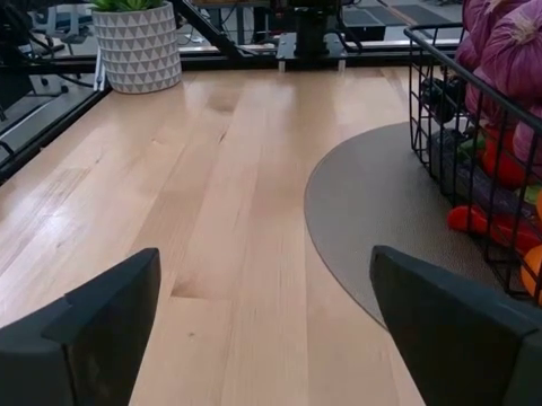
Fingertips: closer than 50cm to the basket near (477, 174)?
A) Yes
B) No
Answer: A)
